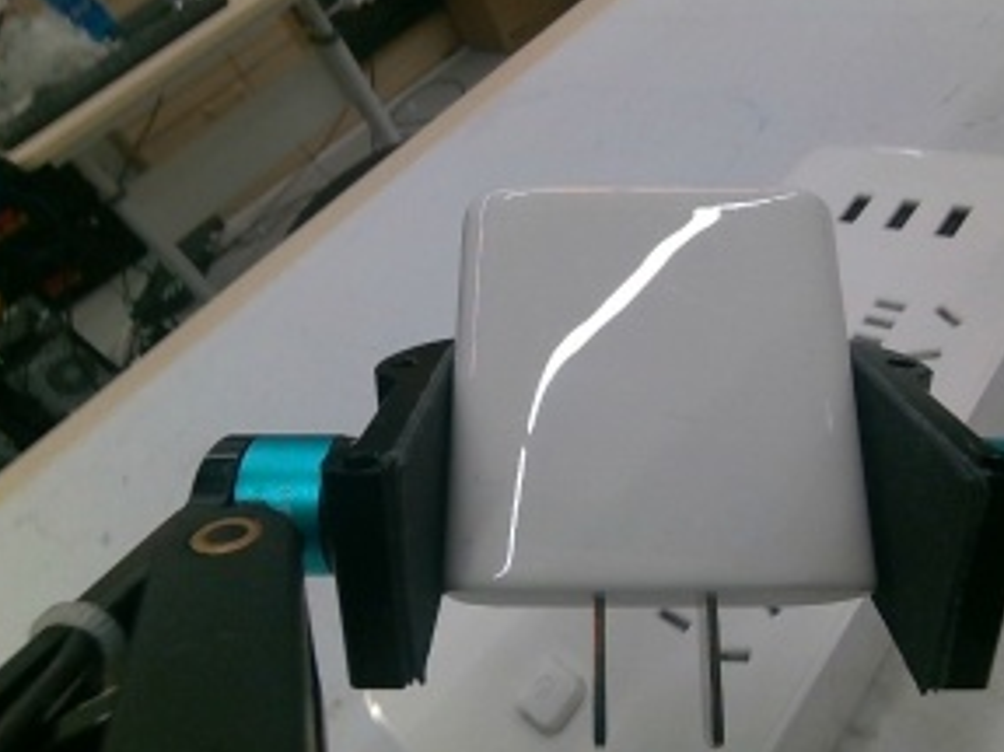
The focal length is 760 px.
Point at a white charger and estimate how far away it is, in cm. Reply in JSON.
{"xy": [655, 487], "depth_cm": 7.4}
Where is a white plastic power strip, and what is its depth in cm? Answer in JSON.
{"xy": [967, 229], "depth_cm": 19.9}
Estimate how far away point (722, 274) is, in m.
0.082
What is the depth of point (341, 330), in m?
0.345
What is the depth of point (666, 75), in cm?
39.2
